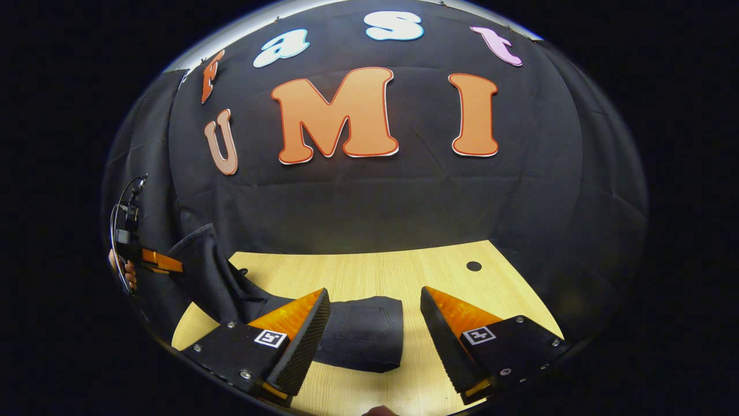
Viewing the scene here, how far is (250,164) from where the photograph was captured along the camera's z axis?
52.9cm

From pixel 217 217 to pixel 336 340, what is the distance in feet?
2.680

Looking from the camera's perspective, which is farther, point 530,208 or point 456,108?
point 530,208

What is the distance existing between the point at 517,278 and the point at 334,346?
1.836 ft

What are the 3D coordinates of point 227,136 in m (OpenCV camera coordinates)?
(-0.521, -0.314, 0.467)

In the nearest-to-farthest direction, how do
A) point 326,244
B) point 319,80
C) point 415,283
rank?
point 319,80, point 415,283, point 326,244

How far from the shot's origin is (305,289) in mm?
515

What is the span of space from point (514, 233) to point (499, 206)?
0.181 meters

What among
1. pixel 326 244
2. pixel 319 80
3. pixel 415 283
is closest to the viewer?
pixel 319 80

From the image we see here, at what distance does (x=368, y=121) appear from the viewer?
0.434 meters

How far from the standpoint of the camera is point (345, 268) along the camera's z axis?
605 millimetres

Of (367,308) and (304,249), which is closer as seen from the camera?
(367,308)

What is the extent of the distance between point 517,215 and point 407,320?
0.594m

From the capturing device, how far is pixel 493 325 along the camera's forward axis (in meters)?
0.067

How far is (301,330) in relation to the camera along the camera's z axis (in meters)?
0.084

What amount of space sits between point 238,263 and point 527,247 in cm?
129.4

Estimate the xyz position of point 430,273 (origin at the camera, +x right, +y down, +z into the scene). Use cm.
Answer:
(18.9, 21.3, 53.1)

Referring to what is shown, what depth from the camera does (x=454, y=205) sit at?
561mm

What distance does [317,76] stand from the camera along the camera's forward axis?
0.361 metres

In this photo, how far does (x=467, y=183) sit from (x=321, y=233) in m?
0.530

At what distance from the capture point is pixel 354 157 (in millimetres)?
494

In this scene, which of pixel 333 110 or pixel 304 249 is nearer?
pixel 333 110

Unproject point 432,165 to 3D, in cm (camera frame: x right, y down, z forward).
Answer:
(17.6, -15.3, 49.4)
